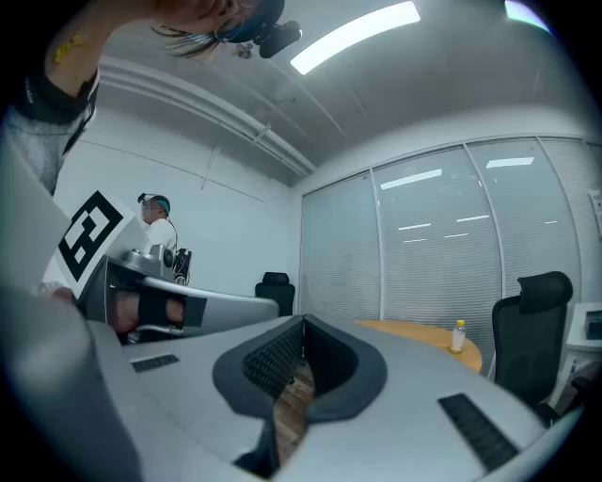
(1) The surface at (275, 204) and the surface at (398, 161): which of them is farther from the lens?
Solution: The surface at (275, 204) is the more distant one.
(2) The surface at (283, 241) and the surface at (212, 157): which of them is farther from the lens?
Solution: The surface at (283, 241) is the more distant one.
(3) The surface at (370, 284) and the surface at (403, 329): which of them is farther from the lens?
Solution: The surface at (370, 284) is the more distant one.
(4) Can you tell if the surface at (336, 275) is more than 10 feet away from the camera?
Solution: no
